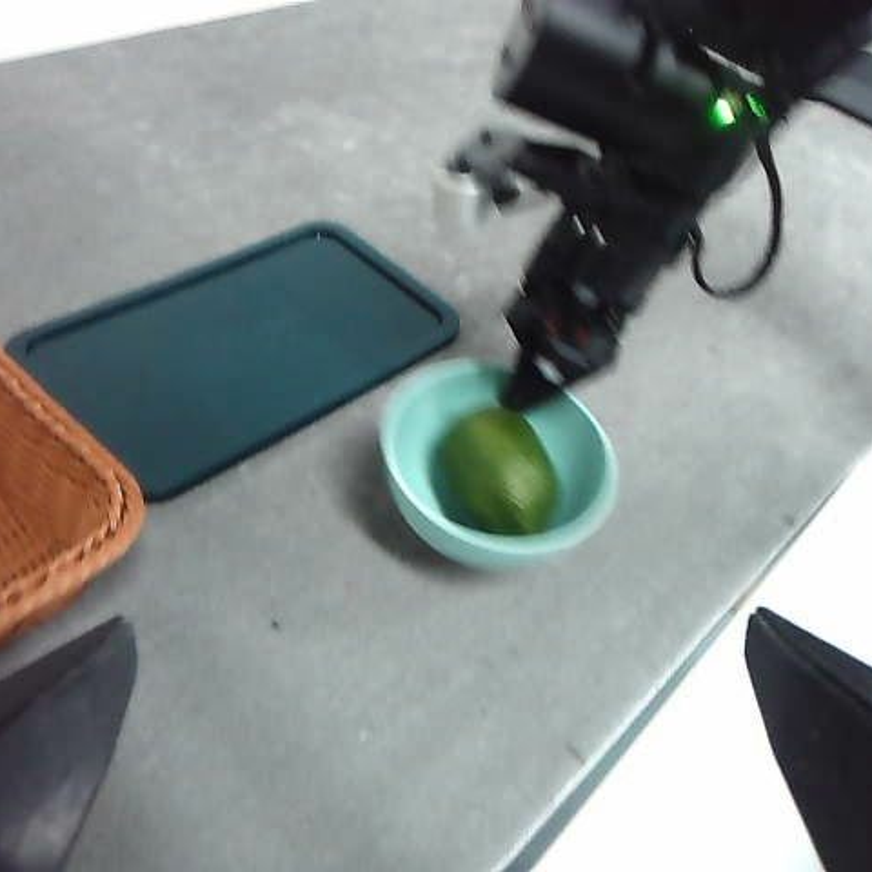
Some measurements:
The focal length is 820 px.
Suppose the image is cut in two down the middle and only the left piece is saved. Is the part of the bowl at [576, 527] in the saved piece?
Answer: no
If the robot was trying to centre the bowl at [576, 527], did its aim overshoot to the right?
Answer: no
